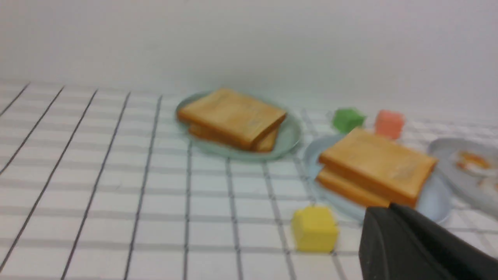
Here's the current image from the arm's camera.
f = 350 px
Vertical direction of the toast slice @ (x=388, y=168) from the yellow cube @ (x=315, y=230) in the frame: up
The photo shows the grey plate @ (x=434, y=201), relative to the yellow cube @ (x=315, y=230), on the right.
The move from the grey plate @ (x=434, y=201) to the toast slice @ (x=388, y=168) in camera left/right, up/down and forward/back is 5 cm to the left, 4 cm up and 1 cm forward.
